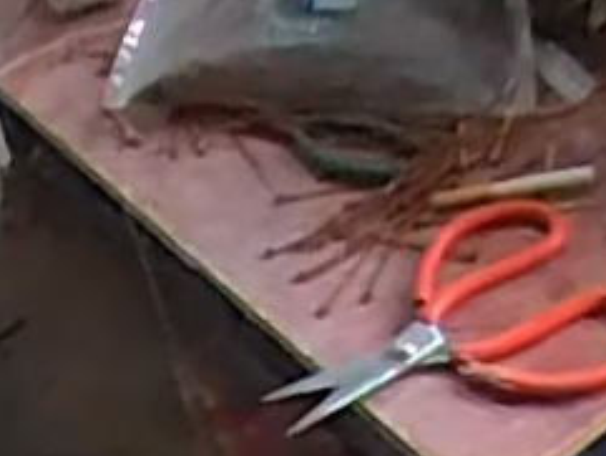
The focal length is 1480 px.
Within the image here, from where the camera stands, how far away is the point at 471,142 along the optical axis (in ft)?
2.789

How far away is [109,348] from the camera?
1.688 meters

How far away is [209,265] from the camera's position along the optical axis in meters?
0.794

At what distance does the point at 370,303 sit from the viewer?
2.470ft

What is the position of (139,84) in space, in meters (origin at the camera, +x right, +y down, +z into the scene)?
(-0.098, -0.086, 0.888)

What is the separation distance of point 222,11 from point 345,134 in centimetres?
11.7

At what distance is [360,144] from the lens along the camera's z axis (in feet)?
2.767

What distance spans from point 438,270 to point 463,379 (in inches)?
3.24

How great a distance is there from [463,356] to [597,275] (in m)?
0.087

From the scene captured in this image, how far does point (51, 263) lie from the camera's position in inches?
62.91

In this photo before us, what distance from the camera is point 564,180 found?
0.804 m

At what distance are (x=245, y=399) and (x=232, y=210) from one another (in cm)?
37.9

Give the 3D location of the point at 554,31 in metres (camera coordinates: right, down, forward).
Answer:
(0.149, -0.116, 0.878)

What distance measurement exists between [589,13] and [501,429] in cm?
28.7

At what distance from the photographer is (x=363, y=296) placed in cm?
76.1

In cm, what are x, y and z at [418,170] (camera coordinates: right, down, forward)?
(6.4, -3.2, 82.0)

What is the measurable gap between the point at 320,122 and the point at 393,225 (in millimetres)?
98

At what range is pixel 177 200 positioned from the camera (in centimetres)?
83.5
